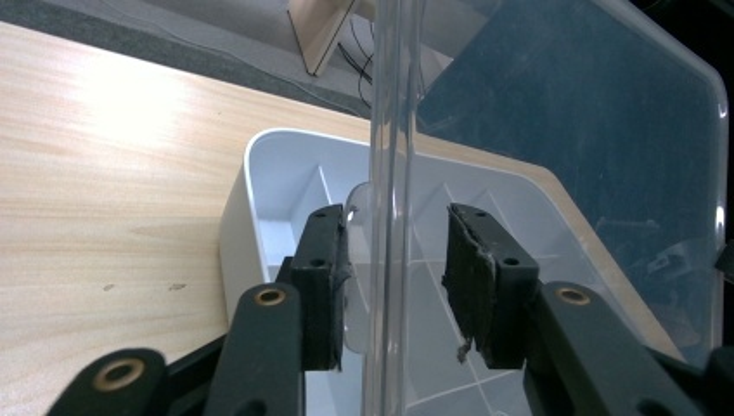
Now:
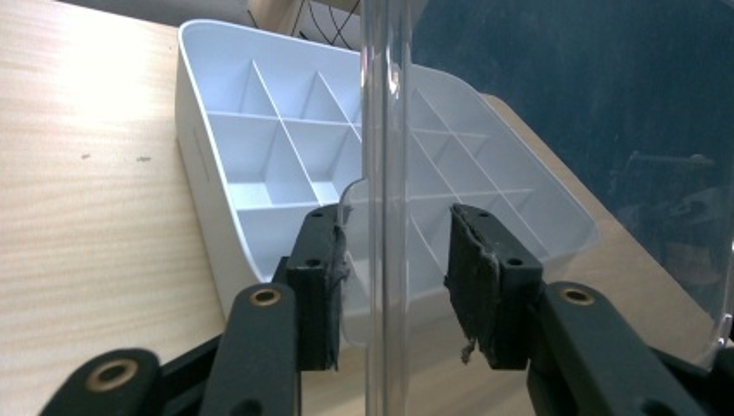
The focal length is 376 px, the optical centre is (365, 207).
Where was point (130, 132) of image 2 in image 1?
[165, 244]
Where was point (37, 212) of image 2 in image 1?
[37, 390]
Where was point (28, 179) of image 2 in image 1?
[33, 332]
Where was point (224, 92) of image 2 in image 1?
[280, 196]
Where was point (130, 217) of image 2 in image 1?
hidden
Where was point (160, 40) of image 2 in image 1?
[209, 102]
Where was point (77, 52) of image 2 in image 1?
[115, 124]
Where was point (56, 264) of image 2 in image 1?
out of view
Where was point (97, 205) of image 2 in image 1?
hidden
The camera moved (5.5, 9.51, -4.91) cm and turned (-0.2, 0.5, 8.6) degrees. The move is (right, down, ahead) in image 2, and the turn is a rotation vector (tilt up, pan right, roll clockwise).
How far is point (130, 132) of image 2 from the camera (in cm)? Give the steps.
Match in image 1: (165, 244)
Lens distortion: small
Corrected for the turn = (165, 244) rotated by (0.2, -0.5, -8.6) degrees = (169, 273)
Shift in y = 273 − 132 = 141 px
Pixels from centre = 273 − 207 = 66 px
Depth = (focal length × move down − pixels from centre × move ahead) / shift = (376 × 9.51 − 66 × (-4.91)) / 141 = (3575.76 − (-324.06)) / 141 = 3899.82 / 141 = 27.7 cm
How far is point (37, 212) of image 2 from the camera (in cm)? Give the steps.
Match in image 1: (37, 390)
Lens distortion: small
Corrected for the turn = (37, 390) rotated by (0.2, -0.5, -8.6) degrees = (63, 437)
Shift in y = 437 − 212 = 225 px
Pixels from centre = 437 − 207 = 230 px
Depth = (focal length × move down − pixels from centre × move ahead) / shift = (376 × 9.51 − 230 × (-4.91)) / 225 = (3575.76 − (-1129.3)) / 225 = 4705.06 / 225 = 20.9 cm
